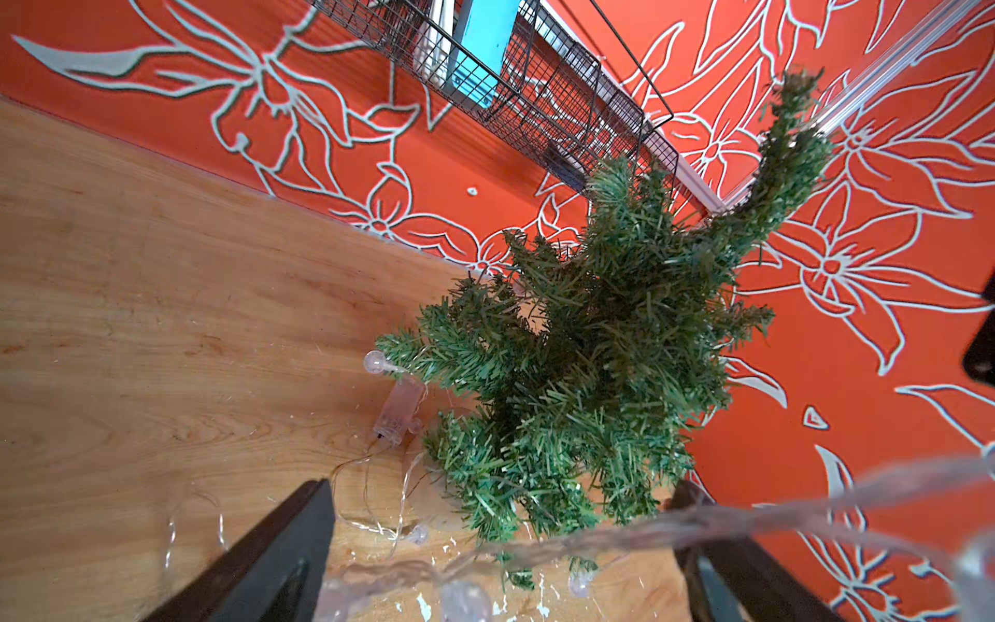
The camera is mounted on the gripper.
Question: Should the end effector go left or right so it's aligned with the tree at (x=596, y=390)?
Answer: Right.

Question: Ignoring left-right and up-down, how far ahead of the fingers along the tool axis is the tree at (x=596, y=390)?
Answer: About 5 inches.

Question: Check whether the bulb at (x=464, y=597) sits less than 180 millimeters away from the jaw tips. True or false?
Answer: False.

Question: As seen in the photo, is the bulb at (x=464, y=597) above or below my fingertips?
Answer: Below.

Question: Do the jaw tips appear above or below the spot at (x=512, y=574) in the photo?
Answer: Above.

